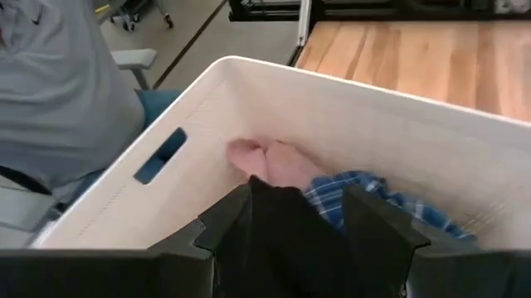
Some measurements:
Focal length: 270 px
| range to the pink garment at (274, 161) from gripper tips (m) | 0.272 |
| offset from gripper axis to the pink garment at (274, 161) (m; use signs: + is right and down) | [-0.004, 0.093] |
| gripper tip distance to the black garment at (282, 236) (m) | 0.137 |
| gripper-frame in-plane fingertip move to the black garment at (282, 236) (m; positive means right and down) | [0.001, 0.096] |
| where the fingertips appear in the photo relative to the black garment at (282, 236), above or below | above |
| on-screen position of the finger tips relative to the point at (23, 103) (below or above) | below |
